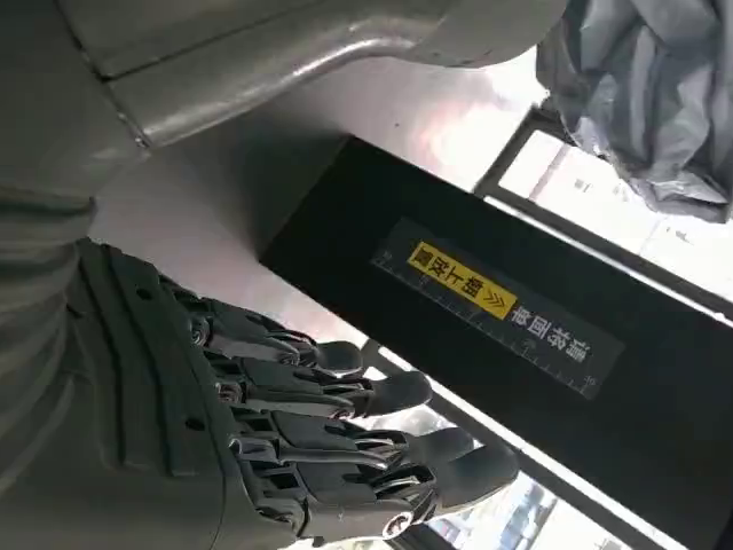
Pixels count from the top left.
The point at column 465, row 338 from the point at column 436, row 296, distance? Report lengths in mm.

around 41 mm

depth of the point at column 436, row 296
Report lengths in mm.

around 389 mm

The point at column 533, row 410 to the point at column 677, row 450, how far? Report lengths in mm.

around 96 mm

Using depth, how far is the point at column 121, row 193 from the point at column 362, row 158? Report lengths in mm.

around 203 mm

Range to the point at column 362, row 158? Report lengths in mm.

around 447 mm

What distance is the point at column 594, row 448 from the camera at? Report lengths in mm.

around 323 mm

